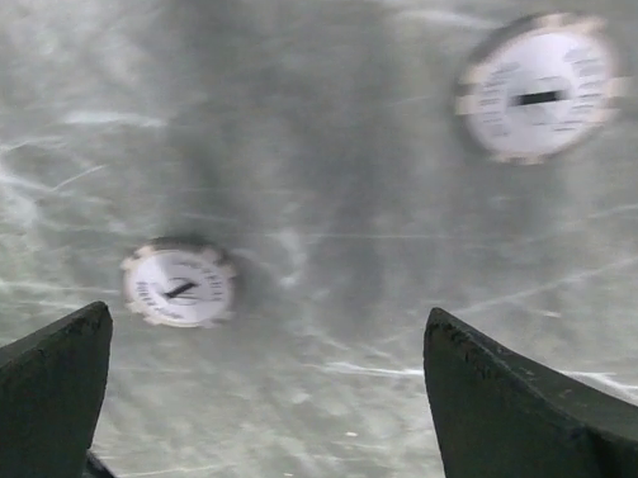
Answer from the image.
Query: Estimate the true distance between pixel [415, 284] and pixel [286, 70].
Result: 84mm.
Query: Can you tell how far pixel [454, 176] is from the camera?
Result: 158mm.
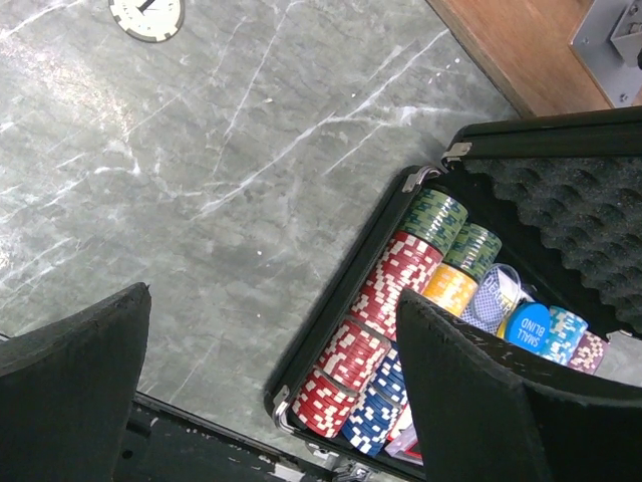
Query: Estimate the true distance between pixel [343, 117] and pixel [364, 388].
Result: 191mm.
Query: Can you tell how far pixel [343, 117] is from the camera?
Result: 301mm.
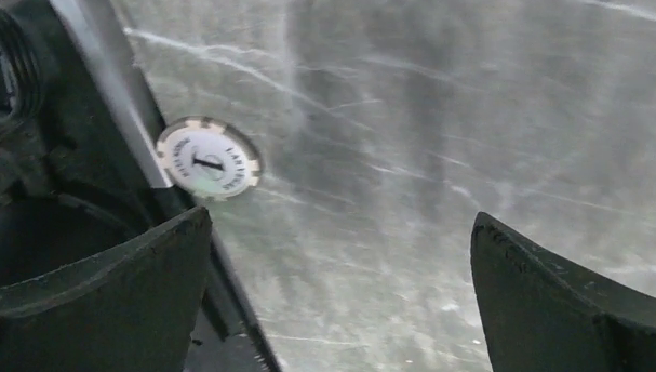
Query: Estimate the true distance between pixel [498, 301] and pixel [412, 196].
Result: 70mm.
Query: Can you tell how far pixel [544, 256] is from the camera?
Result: 102mm.
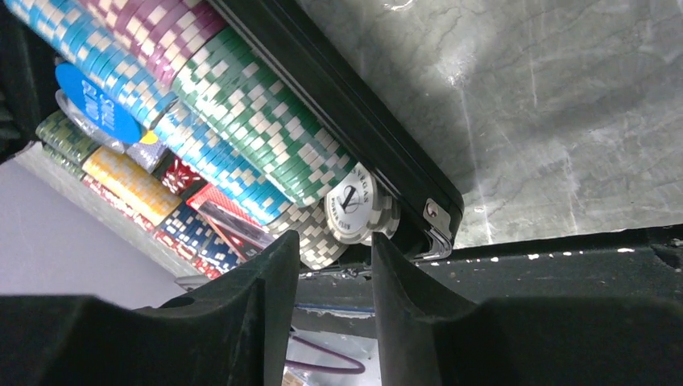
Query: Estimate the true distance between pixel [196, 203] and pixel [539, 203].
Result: 225mm.
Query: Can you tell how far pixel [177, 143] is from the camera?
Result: 157mm.
